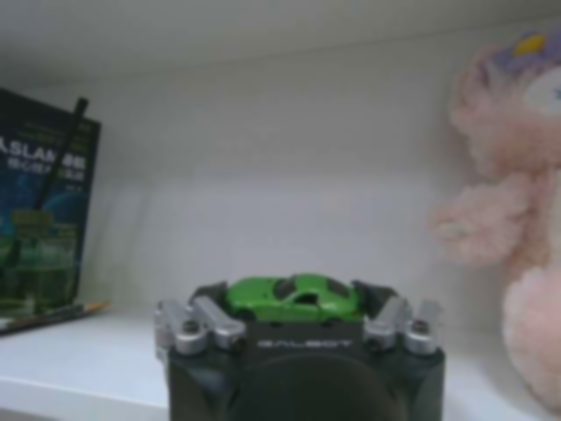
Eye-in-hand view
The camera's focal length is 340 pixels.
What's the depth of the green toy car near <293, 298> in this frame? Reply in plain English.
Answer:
18.5 centimetres from the camera.
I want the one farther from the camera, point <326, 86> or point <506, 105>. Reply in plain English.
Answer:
Point <326, 86> is deeper.
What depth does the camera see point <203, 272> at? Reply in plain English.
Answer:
Around 43.8 centimetres.
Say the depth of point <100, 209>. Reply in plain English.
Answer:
About 49.3 centimetres.
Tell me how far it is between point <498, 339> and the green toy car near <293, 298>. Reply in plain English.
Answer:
Around 23.5 centimetres, point to point.
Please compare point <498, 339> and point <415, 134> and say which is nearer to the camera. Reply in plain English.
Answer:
Point <498, 339> is in front.
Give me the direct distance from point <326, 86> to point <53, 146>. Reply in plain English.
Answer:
Around 36.0 centimetres.
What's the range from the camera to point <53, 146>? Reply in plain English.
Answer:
The depth is 44.6 centimetres.
